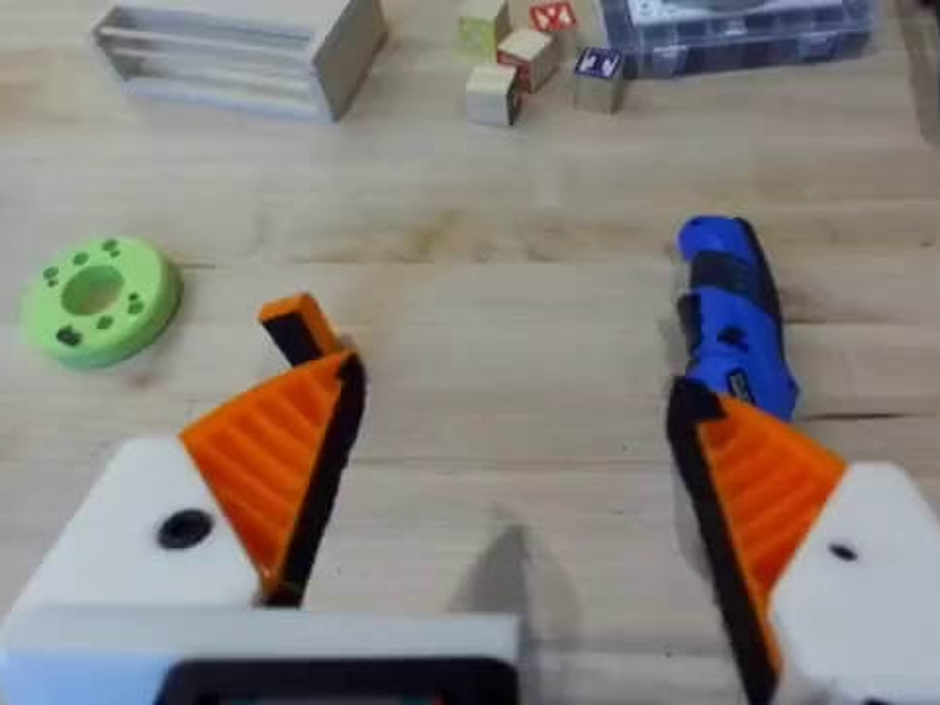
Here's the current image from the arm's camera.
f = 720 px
**need width of the tape roll seen at 102,292
Report lengths in cm.**
8.5 cm

**Tell me the distance from the viewpoint to the tape roll seen at 102,292. Report lengths in cm.**
45.2 cm

